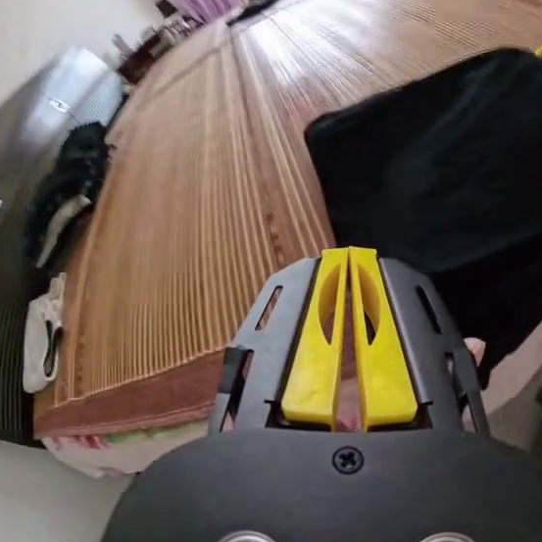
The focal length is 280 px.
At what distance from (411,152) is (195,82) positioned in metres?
1.028

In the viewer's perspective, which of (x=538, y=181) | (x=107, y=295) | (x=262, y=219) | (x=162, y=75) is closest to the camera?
(x=538, y=181)

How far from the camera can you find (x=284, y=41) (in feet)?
2.397

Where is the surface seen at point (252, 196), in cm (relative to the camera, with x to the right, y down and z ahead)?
(-3.5, -12.8, 47.5)

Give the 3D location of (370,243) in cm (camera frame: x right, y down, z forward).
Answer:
(10.7, -3.0, 28.4)

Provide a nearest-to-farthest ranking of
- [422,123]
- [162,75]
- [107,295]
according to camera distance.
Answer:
[422,123] → [107,295] → [162,75]

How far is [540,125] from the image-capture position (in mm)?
193

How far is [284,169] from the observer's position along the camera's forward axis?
0.459 metres

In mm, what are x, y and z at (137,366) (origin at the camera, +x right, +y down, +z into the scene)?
(-248, 169, 472)

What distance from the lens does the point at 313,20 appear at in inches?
28.36

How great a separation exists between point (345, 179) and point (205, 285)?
0.270m

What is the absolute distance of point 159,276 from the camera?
0.534 m

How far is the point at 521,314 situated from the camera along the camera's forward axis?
0.624 feet

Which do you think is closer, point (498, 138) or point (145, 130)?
point (498, 138)

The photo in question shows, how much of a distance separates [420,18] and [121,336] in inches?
40.04

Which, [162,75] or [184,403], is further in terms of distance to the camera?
[162,75]

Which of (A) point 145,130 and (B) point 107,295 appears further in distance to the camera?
(A) point 145,130

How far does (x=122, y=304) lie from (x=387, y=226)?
55.2 centimetres

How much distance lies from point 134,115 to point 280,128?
1198 millimetres

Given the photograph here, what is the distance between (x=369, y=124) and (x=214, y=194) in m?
0.328

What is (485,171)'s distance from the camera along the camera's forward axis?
0.230 m

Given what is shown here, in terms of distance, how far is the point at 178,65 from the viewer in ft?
4.377

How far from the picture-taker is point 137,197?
749mm
